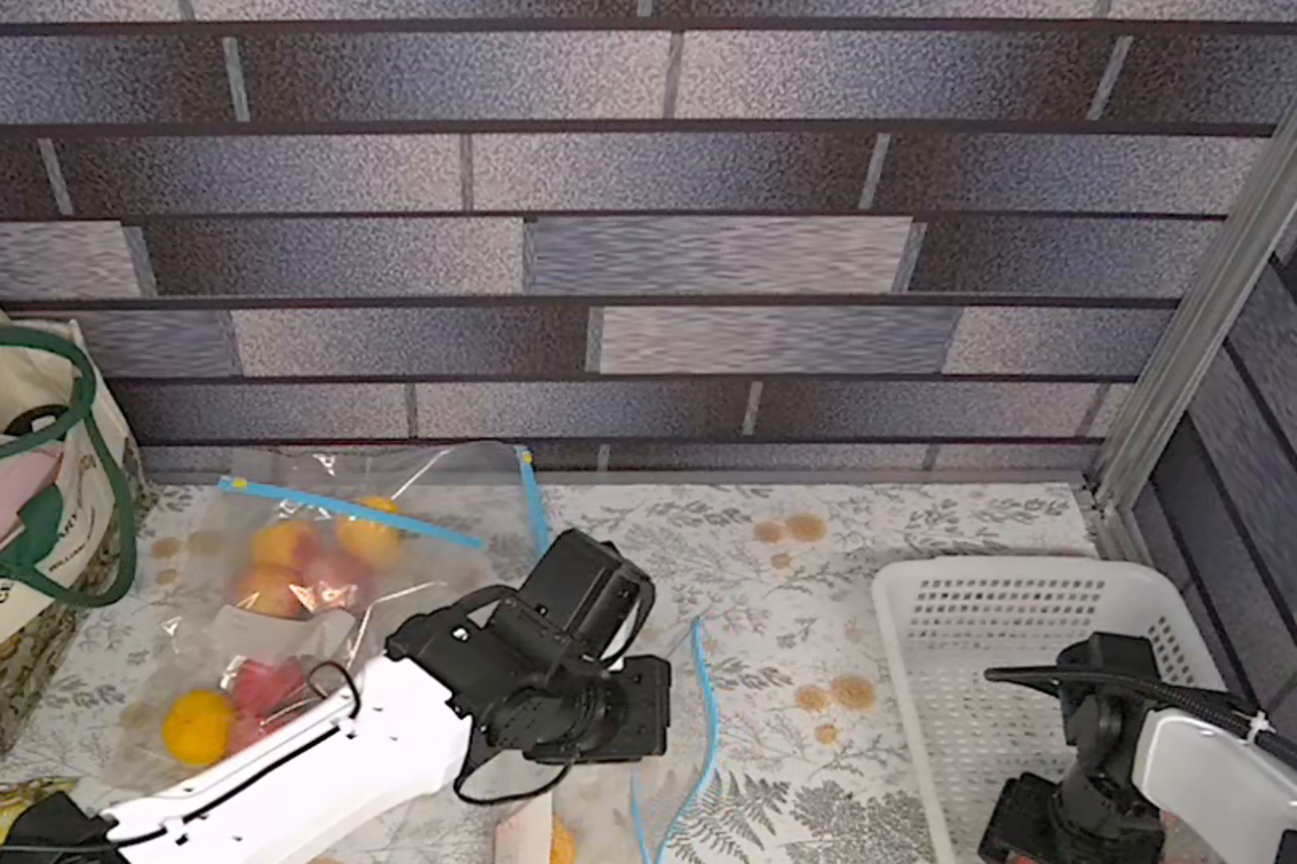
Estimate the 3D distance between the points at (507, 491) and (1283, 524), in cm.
71.0
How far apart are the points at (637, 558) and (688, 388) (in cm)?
18.7
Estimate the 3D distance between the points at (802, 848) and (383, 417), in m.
0.599
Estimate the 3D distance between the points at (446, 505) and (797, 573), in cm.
36.5
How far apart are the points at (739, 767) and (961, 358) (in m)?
0.487
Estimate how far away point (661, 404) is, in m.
1.212
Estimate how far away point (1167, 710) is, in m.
0.664
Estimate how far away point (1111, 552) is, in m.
1.227
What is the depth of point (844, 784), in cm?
100.7
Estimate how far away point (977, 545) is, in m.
1.186
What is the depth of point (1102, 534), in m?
1.226
